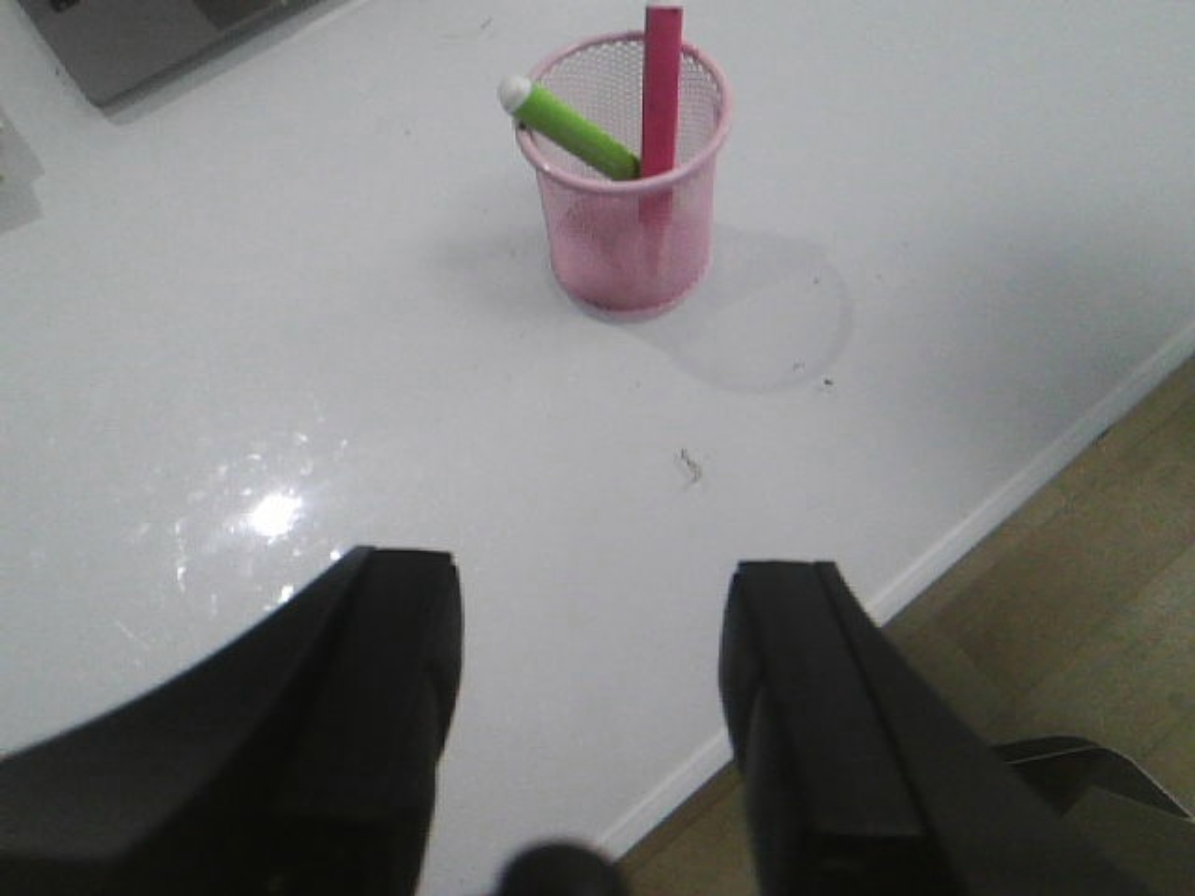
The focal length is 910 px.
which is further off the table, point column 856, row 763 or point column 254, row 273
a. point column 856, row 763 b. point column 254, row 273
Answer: a
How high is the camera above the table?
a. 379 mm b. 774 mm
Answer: a
